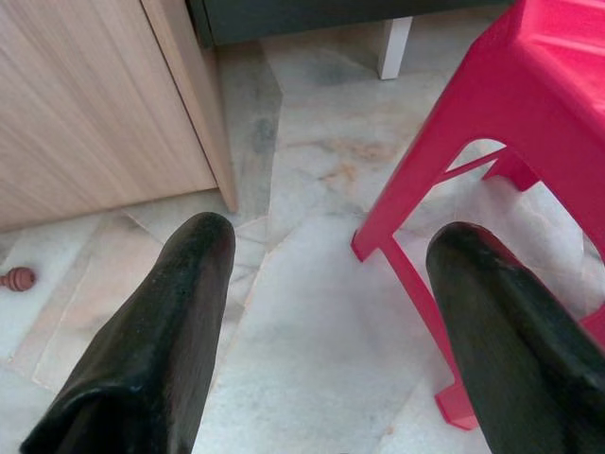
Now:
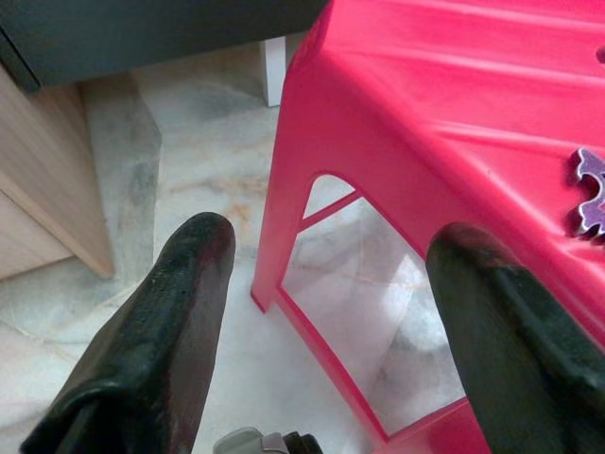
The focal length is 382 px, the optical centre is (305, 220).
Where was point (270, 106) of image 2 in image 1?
[383, 79]
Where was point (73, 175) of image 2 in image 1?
[218, 121]
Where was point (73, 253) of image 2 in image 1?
[217, 186]
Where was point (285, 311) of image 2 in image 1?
[388, 259]
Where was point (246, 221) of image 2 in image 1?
[351, 181]
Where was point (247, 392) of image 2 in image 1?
[340, 324]
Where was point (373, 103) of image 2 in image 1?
[554, 85]
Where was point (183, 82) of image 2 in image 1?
[304, 49]
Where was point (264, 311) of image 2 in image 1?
[361, 260]
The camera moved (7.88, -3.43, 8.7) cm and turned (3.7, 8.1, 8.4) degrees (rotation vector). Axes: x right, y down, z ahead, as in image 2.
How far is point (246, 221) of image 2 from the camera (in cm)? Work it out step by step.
In image 1: (351, 181)
Lens distortion: small
Without the rotation = (351, 181) rotated by (-3.7, -8.1, -8.4) degrees = (293, 204)
Parallax in x = 293 − 246 = 47 px
Pixels from centre = 293 − 305 = -12 px
Depth = (focal length × move right − pixels from centre × move ahead) / parallax = (382 × 7.88 − (-12) × 8.7) / 47 = (3010.16 − (-104.4)) / 47 = 3114.56 / 47 = 66.3 cm
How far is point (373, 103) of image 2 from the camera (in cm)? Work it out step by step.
In image 1: (554, 85)
Lens distortion: small
Without the rotation = (554, 85) rotated by (-3.7, -8.1, -8.4) degrees = (461, 93)
Parallax in x = 461 − 373 = 88 px
Pixels from centre = 461 − 305 = 156 px
Depth = (focal length × move right − pixels from centre × move ahead) / parallax = (382 × 7.88 − 156 × 8.7) / 88 = (3010.16 − 1357.2) / 88 = 1652.96 / 88 = 18.8 cm
